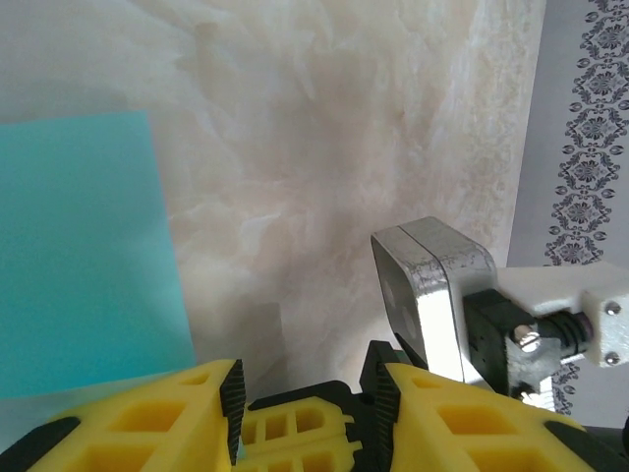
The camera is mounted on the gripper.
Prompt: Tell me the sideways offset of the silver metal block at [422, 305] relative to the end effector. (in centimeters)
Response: Probably 2.8 cm to the right.

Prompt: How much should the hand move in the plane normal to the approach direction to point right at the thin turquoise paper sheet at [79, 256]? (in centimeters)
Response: Go 5.9 cm to the left and 2.6 cm up.

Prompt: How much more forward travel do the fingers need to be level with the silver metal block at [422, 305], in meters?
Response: 0.011 m.

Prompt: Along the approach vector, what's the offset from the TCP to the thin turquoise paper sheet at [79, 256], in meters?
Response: 0.015 m from the fingertips.

